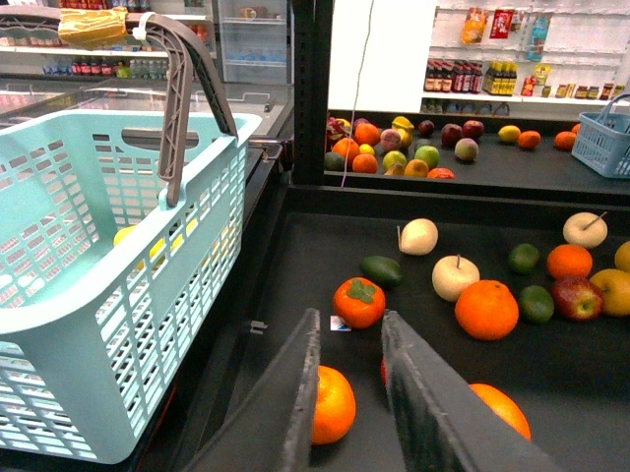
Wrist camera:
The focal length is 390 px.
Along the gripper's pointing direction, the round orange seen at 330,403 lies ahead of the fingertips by 22.9 centimeters.
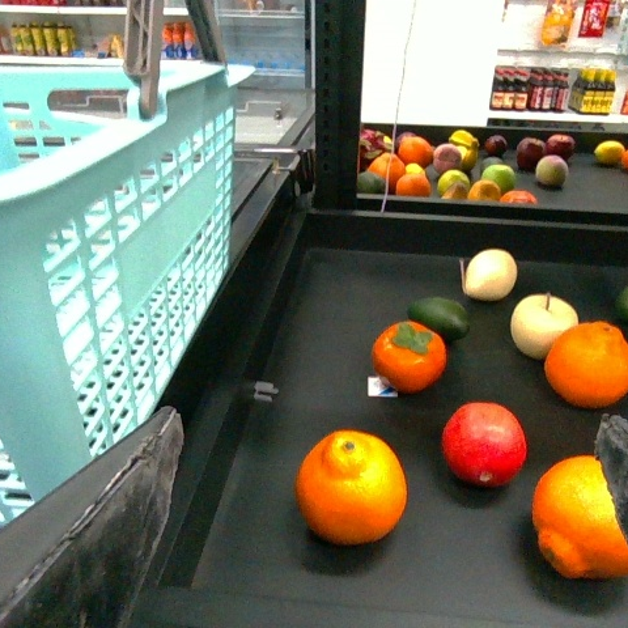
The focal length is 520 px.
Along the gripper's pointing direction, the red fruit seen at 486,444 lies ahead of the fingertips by 28.8 centimeters.
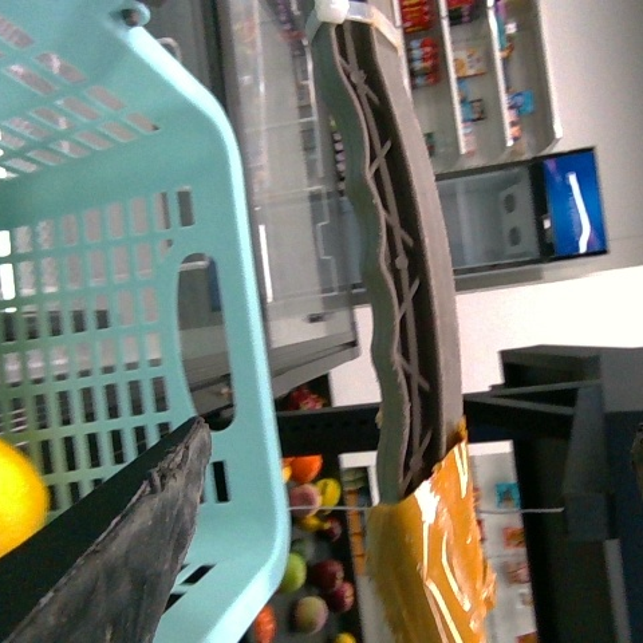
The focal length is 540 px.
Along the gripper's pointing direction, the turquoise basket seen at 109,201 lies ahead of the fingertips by 24.9 centimeters.
